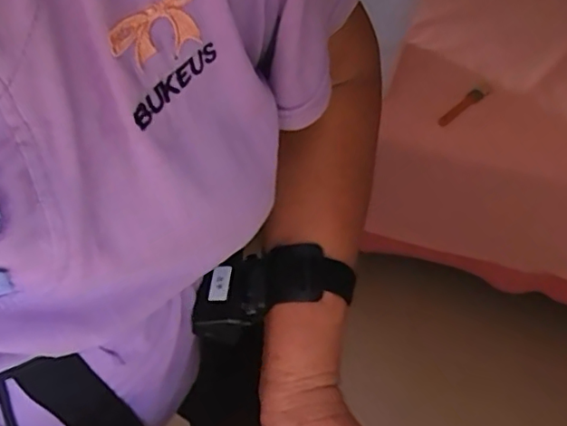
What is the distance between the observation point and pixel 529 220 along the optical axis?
1.228m

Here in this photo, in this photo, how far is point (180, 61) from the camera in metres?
0.224

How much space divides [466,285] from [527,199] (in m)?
0.701

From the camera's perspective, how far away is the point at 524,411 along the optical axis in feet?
5.299

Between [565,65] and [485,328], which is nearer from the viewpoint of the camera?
[565,65]

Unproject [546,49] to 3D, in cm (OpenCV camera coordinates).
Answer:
(64.5, -40.1, 141.1)

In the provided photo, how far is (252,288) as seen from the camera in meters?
0.366

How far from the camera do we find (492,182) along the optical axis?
125.8 cm

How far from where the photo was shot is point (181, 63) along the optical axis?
0.225 metres

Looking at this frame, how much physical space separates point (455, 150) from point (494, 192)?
0.647 ft

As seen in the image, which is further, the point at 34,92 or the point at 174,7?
the point at 174,7

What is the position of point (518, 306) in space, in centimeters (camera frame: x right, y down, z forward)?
(73.1, 29.2, 179.1)

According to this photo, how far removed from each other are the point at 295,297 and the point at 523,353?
1576 mm

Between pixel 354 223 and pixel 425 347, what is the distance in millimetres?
1552

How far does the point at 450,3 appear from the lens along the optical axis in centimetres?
151.9

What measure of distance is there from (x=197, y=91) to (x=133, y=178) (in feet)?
0.146

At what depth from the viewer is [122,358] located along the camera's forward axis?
1.044 feet

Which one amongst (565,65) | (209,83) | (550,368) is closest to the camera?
(209,83)

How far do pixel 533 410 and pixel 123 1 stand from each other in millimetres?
1709

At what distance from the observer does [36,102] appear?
0.191 meters

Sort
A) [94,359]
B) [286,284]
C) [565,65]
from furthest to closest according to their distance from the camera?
[565,65], [286,284], [94,359]

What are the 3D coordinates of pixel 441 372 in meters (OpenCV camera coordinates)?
(0.484, 0.490, 1.763)

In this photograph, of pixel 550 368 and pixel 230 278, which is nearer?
pixel 230 278
